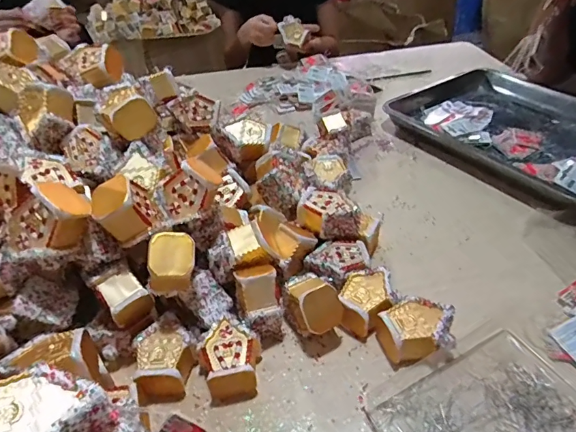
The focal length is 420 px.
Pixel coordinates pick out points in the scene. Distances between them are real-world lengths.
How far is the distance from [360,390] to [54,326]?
1.085 feet

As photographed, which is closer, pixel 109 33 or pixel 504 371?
pixel 504 371

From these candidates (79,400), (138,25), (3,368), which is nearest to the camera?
(79,400)

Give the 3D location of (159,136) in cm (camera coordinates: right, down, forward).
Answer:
(-17.8, -11.0, 57.7)

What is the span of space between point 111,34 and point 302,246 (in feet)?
5.76

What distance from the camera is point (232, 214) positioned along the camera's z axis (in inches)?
21.56

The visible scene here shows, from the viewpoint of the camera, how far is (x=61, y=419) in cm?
25.9

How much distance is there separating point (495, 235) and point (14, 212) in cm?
60.2

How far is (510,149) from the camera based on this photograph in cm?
76.4

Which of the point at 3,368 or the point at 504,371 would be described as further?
the point at 504,371

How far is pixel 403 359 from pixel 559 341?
0.589 feet

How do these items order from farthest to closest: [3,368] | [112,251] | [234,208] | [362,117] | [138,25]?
[138,25] → [362,117] → [234,208] → [112,251] → [3,368]

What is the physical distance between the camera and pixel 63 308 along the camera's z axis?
1.470 ft

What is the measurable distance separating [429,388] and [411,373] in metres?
0.02

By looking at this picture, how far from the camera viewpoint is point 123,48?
68.21 inches

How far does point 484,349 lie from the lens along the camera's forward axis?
47.6 centimetres

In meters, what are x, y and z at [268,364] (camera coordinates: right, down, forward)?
(-0.023, 0.171, 0.479)

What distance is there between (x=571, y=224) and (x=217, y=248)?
52.3 centimetres

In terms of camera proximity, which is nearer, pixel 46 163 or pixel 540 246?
pixel 46 163

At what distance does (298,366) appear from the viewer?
0.47 metres

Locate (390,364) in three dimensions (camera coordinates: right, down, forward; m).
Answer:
(0.115, 0.167, 0.469)

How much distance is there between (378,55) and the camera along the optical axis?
1170 mm

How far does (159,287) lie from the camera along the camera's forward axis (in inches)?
17.80
